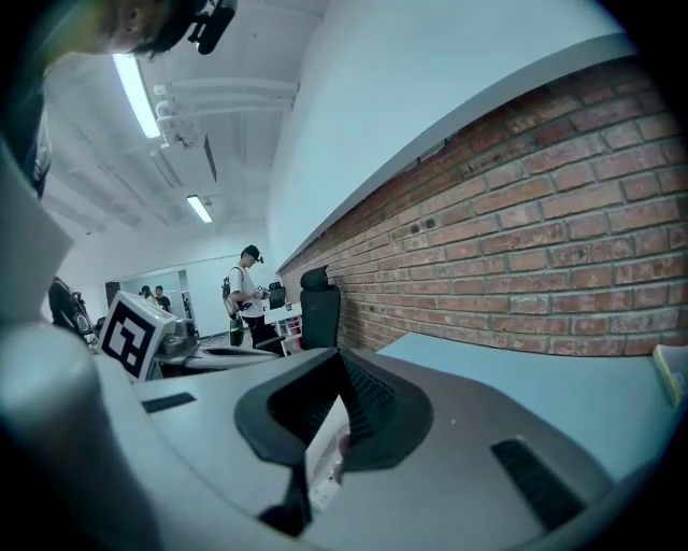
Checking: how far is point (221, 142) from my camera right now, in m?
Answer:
1.615
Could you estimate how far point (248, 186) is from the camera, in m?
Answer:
2.824
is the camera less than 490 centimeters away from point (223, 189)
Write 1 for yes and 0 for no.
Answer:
1
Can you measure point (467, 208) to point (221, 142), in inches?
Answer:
115.3
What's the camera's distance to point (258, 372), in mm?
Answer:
66
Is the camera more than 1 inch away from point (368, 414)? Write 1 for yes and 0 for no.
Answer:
1
